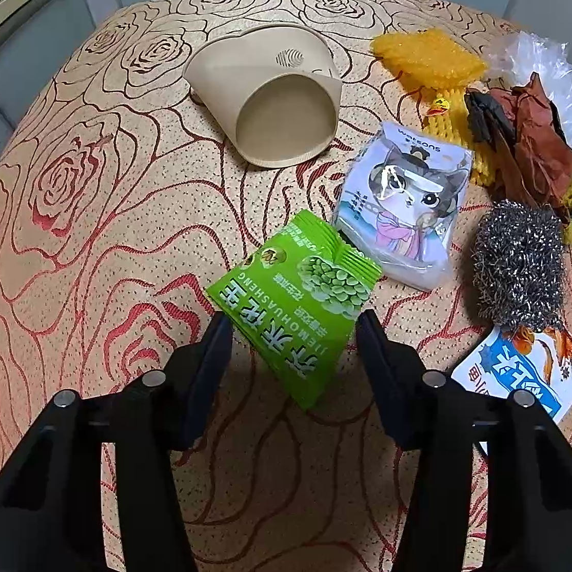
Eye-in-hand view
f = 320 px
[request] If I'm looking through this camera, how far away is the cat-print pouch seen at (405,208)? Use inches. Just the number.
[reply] 4.9
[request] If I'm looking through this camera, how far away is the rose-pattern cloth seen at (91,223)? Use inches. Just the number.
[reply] 5.8
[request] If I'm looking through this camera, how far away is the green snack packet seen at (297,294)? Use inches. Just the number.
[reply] 4.4
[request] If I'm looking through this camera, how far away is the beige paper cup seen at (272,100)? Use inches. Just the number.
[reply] 5.0
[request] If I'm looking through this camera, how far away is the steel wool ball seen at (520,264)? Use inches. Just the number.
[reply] 3.9
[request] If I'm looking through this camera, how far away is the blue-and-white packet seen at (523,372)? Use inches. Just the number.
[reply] 4.2
